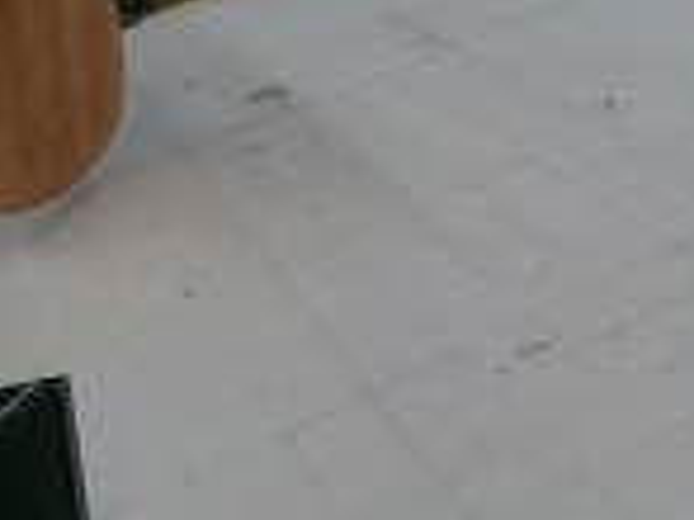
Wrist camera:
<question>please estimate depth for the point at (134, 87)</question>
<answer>About 52.0 centimeters.</answer>
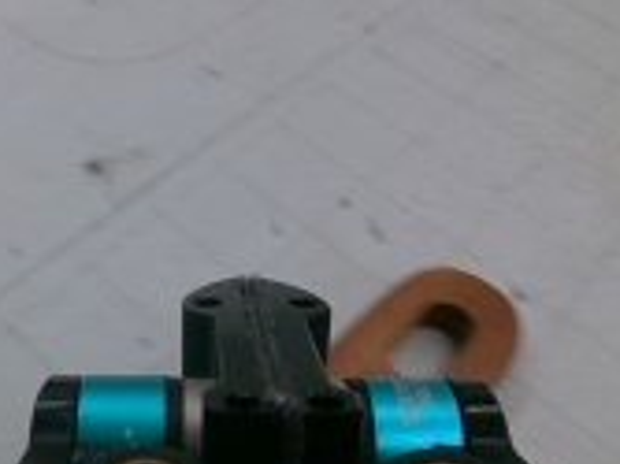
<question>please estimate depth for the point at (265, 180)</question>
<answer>About 17.4 centimeters.</answer>
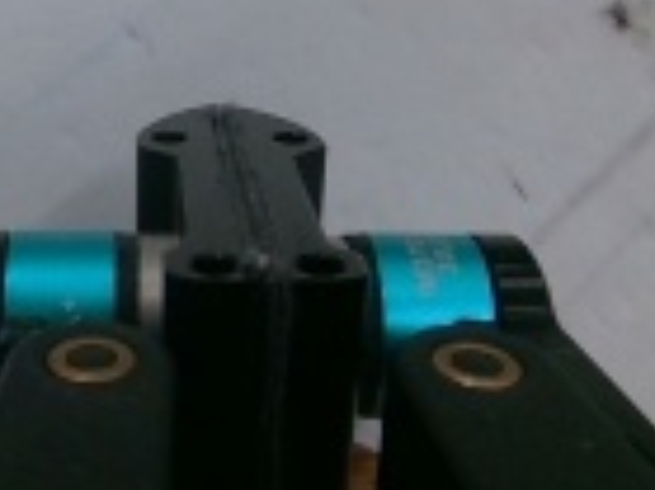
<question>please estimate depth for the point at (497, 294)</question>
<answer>About 8.3 centimeters.</answer>
